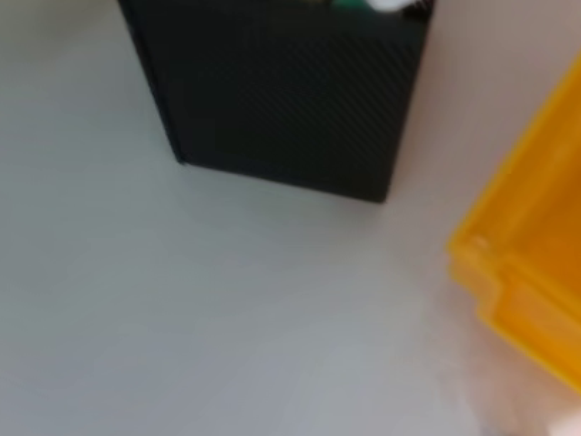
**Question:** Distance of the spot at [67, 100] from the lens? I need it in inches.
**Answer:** around 11.7 in

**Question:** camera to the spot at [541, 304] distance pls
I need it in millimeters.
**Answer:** around 211 mm

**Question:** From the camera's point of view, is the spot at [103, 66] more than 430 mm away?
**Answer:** no

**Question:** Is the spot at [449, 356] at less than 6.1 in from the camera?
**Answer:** no

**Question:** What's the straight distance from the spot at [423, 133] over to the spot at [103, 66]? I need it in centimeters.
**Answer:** around 11.4 cm

